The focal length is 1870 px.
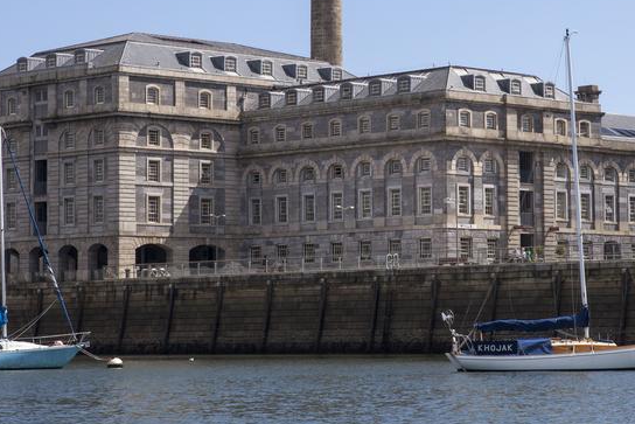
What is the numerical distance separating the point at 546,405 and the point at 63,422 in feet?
58.0

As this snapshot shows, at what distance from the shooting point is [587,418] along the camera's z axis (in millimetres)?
63951

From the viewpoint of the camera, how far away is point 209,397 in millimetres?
77672

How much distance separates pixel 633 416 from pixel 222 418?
47.8ft

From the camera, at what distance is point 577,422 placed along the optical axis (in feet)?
206

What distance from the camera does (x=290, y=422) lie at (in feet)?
214

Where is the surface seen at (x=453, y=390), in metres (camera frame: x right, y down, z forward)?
(5.64, 7.41, 77.66)

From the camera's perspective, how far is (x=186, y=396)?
7885 cm

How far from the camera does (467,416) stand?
65781 mm

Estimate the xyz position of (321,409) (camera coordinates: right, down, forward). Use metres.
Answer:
(0.16, 7.37, 70.30)

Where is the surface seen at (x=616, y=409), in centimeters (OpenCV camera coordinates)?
(1074, 708, 6694)

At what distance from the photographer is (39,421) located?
6869 centimetres

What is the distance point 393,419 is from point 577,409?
7278 mm

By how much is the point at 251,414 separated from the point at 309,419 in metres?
3.73

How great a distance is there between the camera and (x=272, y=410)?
70.3 meters

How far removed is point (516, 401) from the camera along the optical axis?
71.9 m
